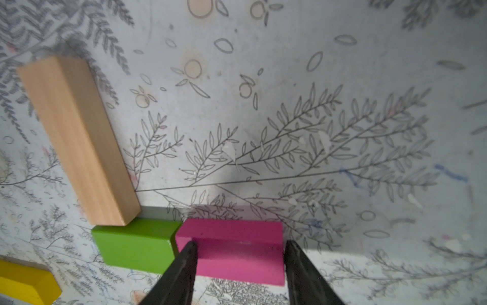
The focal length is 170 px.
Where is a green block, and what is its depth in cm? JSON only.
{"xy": [137, 246], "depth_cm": 10.7}
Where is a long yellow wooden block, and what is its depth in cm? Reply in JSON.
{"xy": [58, 81], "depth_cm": 8.2}
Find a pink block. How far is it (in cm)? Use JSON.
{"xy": [241, 247], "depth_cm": 9.0}
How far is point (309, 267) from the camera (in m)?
0.073
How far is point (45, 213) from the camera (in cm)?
14.5
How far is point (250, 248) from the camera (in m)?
0.089
